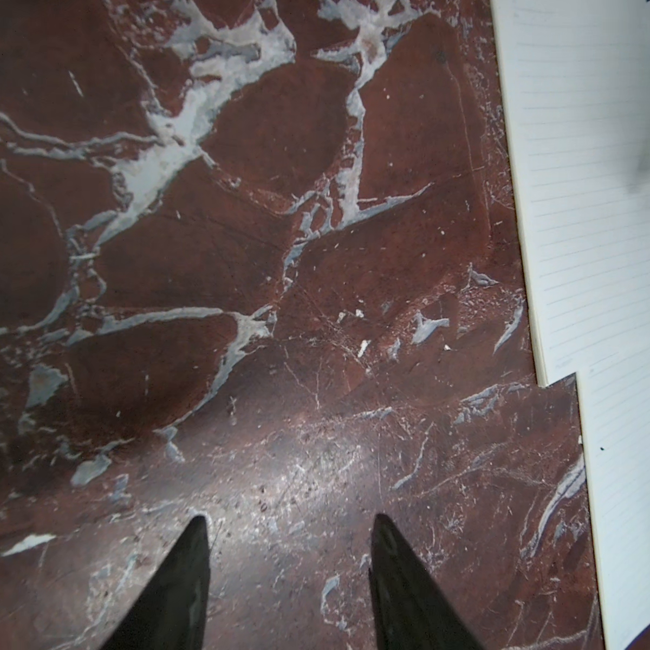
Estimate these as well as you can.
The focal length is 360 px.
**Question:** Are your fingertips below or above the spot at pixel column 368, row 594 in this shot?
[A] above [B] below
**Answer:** [A] above

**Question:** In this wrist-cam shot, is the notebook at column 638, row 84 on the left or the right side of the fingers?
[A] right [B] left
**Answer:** [A] right

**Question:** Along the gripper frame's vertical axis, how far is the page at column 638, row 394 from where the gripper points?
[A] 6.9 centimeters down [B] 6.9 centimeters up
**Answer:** [A] 6.9 centimeters down

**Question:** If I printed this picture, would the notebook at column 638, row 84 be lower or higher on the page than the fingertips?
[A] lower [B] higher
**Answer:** [B] higher

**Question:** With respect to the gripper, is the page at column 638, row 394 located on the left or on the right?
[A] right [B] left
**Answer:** [A] right

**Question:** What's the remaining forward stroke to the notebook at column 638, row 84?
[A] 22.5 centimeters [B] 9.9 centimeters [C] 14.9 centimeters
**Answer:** [A] 22.5 centimeters

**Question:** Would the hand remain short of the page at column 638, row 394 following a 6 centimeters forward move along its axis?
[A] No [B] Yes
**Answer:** [B] Yes

